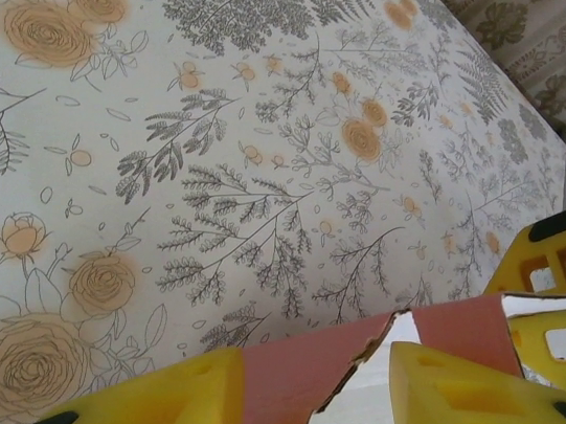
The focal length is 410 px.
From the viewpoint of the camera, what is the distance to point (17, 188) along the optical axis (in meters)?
0.19

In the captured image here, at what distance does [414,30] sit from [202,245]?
0.39 m

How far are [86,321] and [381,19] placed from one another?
1.333 feet

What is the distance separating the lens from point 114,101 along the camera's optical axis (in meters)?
0.23

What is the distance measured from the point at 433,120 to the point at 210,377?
38.6cm

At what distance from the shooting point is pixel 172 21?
0.28m

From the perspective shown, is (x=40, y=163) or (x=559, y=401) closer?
(x=559, y=401)

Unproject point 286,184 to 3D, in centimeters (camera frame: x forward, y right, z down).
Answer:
(27.0, 0.2, -1.8)

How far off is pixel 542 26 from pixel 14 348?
68.1cm

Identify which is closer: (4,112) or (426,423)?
(426,423)

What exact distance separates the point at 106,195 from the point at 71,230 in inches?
0.96

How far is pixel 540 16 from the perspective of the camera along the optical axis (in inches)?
21.30

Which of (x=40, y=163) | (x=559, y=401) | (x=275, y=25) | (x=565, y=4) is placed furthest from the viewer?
(x=565, y=4)

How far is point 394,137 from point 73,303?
279 mm

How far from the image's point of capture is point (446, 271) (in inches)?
12.47

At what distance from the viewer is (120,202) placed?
0.690 ft

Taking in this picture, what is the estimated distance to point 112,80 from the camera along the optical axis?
23.7 centimetres

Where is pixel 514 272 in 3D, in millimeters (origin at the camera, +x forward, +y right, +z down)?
(132, 78, 20)

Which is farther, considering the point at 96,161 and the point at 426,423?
the point at 96,161

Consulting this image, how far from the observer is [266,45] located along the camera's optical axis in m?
0.32

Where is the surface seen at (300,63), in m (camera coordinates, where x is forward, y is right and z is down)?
(0.330, 0.015, -0.120)

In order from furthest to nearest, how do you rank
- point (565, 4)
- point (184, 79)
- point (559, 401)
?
point (565, 4), point (184, 79), point (559, 401)

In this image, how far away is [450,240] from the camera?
33.6cm
